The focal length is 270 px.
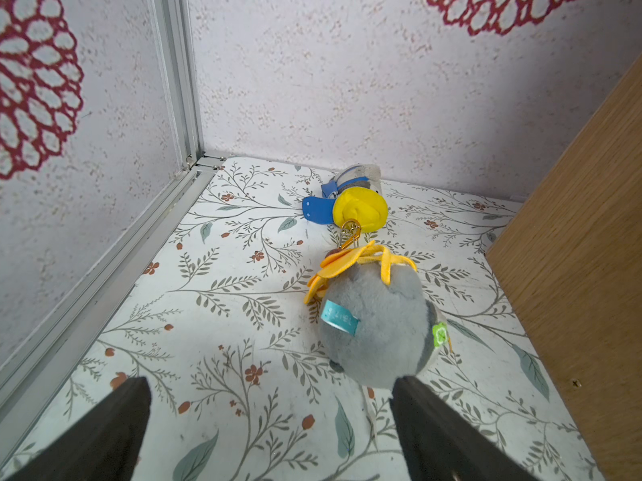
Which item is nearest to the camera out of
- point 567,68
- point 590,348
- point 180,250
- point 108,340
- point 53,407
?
point 53,407

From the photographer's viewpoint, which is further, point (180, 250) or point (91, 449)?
point (180, 250)

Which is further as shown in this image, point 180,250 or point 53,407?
point 180,250

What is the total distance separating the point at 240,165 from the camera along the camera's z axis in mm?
394

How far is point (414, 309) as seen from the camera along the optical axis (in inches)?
6.67

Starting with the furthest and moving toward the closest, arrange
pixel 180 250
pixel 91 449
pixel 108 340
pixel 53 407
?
pixel 180 250, pixel 108 340, pixel 53 407, pixel 91 449

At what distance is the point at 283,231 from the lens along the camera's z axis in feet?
1.004

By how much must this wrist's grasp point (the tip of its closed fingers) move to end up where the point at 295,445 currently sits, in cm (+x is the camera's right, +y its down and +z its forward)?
(-0.2, 7.1, 7.5)

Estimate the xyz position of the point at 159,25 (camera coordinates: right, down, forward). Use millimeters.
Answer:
(-208, -261, 316)

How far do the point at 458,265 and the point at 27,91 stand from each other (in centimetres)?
42.5

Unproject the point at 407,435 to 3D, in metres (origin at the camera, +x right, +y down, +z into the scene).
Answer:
(0.028, 0.061, 0.096)

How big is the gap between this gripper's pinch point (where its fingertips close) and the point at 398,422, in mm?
44

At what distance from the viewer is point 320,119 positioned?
1.335 feet

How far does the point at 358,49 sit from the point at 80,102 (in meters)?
0.324

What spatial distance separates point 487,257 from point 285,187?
0.808 feet

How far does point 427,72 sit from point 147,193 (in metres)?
0.406

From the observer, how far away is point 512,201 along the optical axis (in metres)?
0.416

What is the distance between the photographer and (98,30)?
0.240 meters

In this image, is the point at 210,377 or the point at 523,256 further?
the point at 523,256

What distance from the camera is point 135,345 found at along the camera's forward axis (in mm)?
188

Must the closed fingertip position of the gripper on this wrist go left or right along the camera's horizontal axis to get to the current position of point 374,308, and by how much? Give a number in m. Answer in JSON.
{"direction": "right", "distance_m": 0.046}

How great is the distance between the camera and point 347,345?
16.8 cm

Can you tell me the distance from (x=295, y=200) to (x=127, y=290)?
0.697 feet

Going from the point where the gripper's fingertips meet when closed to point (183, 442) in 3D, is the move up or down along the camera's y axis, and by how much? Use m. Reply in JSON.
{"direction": "down", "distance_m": 0.068}

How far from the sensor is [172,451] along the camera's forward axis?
0.497 feet

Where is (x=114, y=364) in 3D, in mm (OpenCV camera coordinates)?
(-150, 86, 176)

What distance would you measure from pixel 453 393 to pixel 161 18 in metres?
0.485
